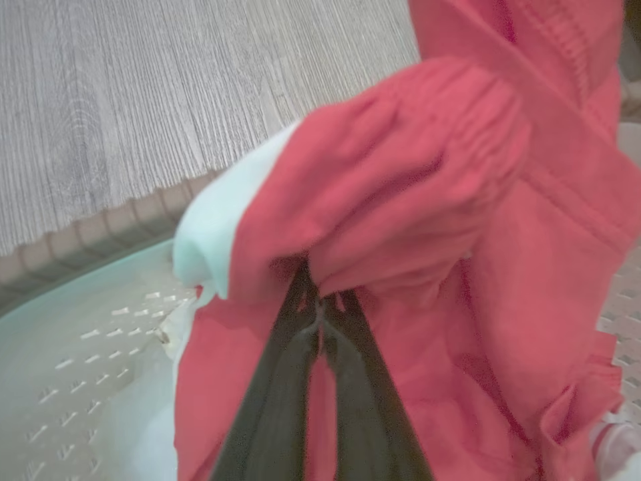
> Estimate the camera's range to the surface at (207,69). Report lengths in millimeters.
262 mm
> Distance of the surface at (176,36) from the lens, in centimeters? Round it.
26 cm
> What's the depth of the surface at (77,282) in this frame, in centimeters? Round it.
10 cm
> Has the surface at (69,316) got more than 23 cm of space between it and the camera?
no
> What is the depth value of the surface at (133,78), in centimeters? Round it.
26 cm
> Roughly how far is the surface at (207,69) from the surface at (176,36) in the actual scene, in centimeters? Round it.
4 cm
